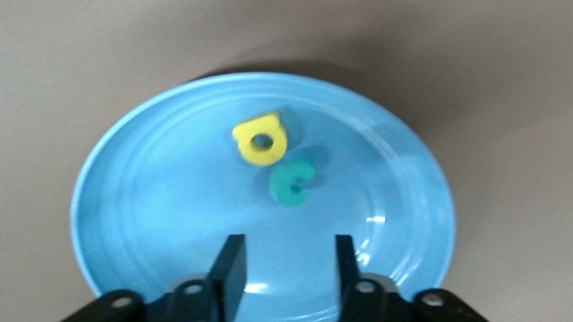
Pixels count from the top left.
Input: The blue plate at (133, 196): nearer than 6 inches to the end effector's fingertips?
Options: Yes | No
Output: Yes
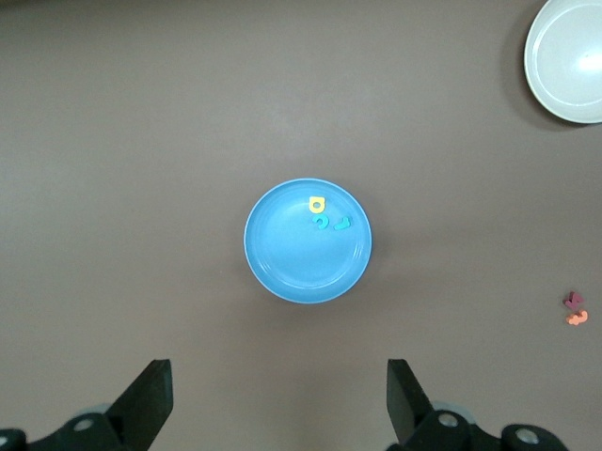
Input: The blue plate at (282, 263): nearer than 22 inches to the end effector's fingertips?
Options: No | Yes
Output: Yes
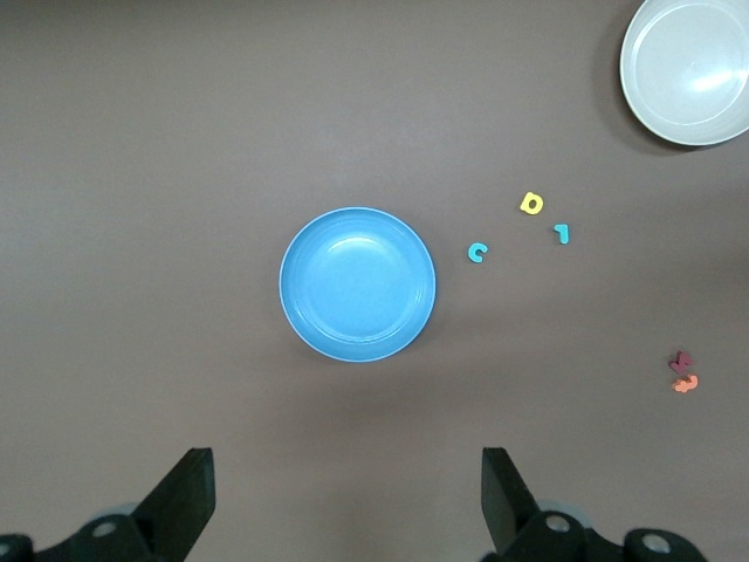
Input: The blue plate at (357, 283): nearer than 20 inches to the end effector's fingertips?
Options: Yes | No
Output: Yes
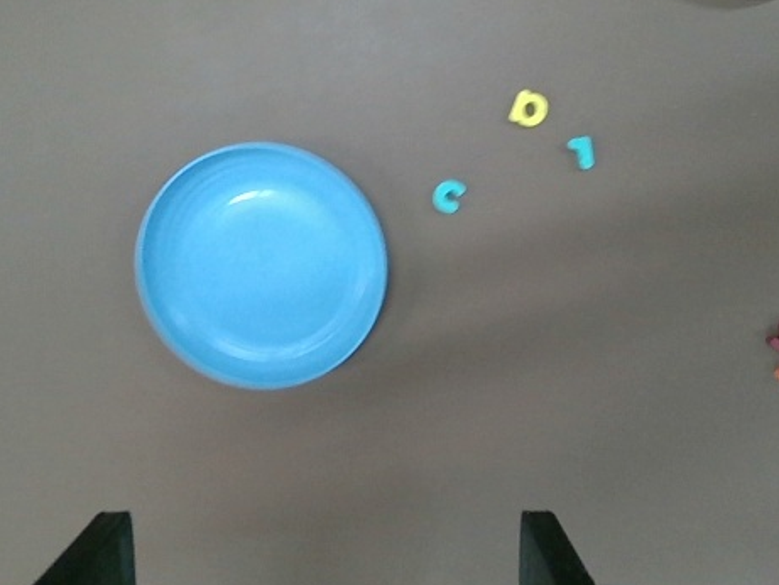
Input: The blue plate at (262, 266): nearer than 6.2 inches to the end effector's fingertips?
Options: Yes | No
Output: No
